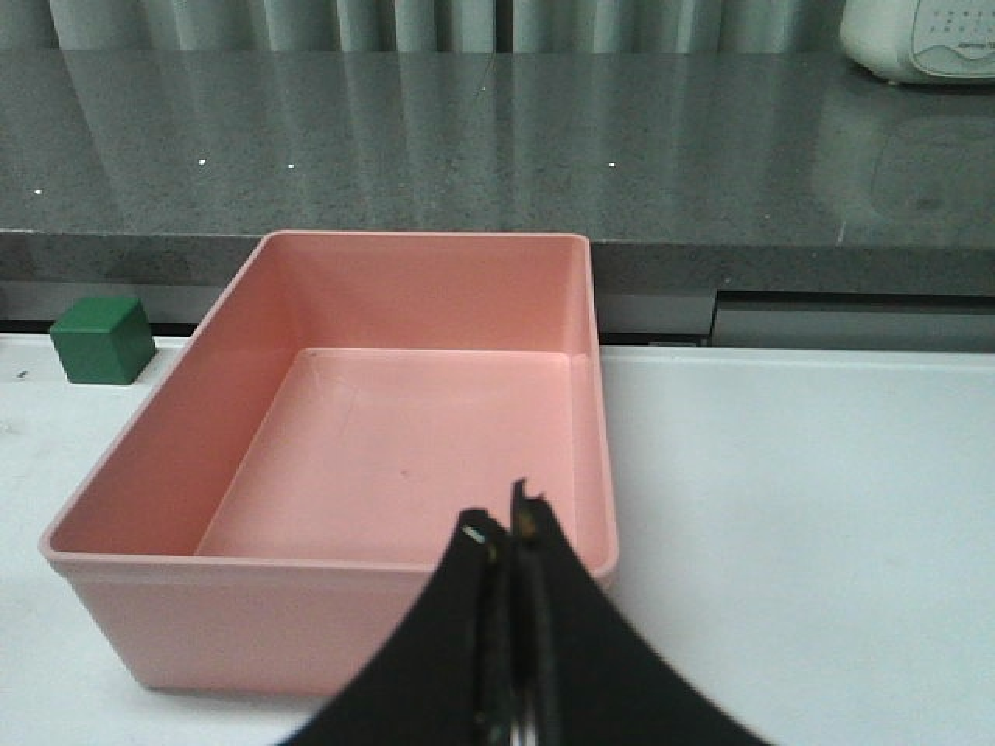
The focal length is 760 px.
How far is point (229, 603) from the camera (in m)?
0.325
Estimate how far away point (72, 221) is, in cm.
61.7
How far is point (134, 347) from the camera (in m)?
0.594
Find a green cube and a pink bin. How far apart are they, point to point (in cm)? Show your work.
Green cube: pixel (101, 338), depth ≈ 56.5 cm
Pink bin: pixel (367, 389), depth ≈ 57.1 cm
Offset in the image plane ≈ 19.7 cm
Depth offset = 57.1 - 56.5 = 0.6 cm
Total distance = sqrt(offset in the image plane^2 + depth offset^2) = sqrt(19.7^2 + 0.6^2) = 19.7 cm
